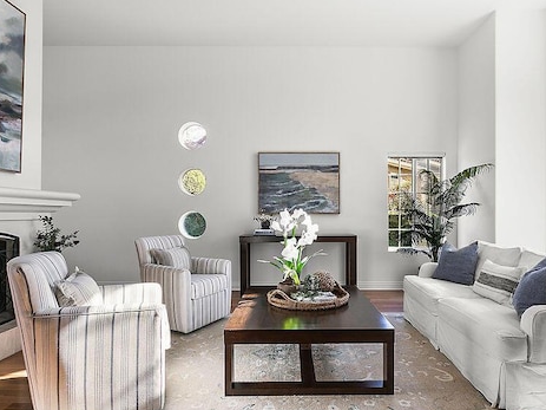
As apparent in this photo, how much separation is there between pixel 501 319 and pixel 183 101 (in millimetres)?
5008

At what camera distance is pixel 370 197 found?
624cm

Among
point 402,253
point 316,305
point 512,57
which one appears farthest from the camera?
point 402,253

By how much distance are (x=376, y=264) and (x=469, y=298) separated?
9.52 ft

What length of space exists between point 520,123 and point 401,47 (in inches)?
77.6

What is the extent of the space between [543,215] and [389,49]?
116 inches

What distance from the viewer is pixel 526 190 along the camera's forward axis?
5.05 metres

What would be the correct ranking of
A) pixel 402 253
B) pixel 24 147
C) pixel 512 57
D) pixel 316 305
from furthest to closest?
1. pixel 402 253
2. pixel 512 57
3. pixel 24 147
4. pixel 316 305

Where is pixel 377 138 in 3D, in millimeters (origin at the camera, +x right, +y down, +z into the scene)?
(1434, -897, 6249)

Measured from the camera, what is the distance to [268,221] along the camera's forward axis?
235 inches

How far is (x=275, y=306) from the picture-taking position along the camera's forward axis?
10.6ft

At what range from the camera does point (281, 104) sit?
20.7ft

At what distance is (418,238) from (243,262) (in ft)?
7.38

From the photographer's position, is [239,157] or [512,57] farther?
[239,157]

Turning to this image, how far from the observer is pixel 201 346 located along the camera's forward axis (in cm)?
366

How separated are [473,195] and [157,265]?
386 cm

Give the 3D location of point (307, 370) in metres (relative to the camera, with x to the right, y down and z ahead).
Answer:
(0.22, 1.05, 2.90)

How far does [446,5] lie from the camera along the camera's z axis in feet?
16.4

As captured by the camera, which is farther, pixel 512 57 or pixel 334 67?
pixel 334 67

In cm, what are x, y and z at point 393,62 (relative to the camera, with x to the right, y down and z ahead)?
(164, -194, 626)

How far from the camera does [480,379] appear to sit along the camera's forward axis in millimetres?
2566

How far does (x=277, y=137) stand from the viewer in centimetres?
630
